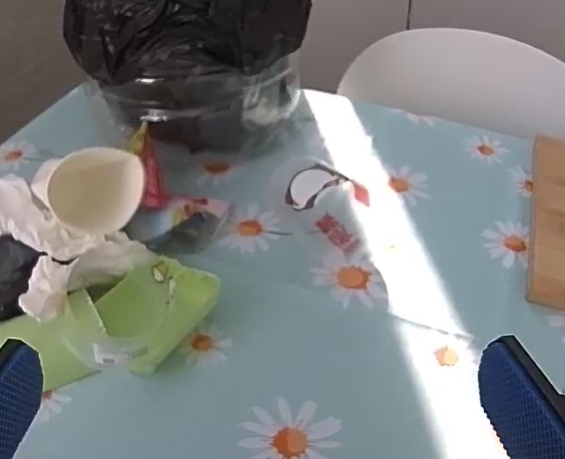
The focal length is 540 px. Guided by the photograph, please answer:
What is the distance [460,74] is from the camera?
0.667 meters

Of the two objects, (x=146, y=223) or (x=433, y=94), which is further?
(x=433, y=94)

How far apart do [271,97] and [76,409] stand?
33.1 cm

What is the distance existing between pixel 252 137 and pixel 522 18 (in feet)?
3.735

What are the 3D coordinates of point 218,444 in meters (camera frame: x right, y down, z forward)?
(-0.040, 0.140, 0.333)

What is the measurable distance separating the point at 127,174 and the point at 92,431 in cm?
19.4

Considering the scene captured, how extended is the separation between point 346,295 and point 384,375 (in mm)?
79

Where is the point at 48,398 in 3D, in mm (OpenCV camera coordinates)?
(-165, 123, 349)

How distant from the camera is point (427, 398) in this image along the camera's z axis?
35.8cm

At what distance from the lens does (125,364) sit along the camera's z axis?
355 mm

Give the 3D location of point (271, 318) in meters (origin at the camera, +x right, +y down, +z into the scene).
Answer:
(-0.008, 0.068, 0.411)

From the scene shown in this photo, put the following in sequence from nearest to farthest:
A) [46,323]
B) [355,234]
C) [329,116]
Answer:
[46,323]
[355,234]
[329,116]

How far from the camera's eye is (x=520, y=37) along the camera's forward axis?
1334 millimetres

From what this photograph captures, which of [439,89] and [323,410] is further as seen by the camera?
[439,89]

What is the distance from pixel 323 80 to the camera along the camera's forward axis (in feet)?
5.470

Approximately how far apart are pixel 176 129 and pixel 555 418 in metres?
0.451

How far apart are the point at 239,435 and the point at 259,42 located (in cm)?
32.1

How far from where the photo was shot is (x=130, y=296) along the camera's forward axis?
1.245 feet

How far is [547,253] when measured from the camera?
0.437 m

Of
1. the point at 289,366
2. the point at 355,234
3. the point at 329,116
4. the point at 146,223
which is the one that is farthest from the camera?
the point at 329,116

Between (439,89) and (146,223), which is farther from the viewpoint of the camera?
(439,89)

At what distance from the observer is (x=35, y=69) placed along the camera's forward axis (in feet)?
2.813

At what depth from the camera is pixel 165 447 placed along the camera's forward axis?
12.96 inches
